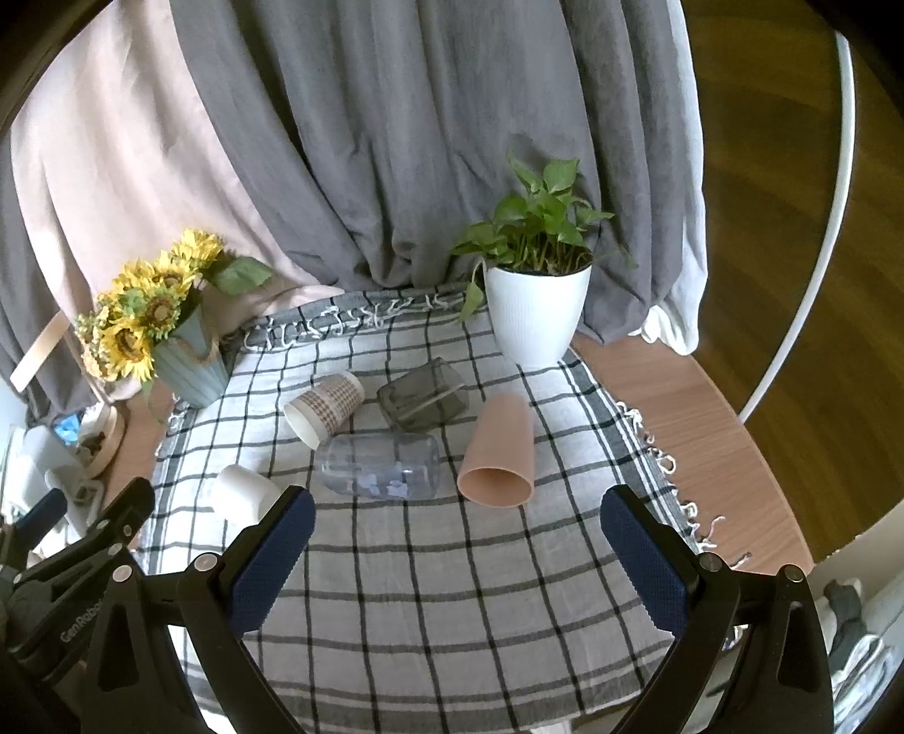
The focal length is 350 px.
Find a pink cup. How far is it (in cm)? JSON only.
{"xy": [500, 452], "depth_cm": 31.8}
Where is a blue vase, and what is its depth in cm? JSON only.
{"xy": [190, 370], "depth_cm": 43.0}
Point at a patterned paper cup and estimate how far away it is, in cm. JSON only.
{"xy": [324, 408], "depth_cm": 39.2}
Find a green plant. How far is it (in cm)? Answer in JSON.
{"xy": [544, 224], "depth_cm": 32.5}
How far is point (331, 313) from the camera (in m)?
0.566
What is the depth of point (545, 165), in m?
0.387
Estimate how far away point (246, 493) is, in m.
0.311
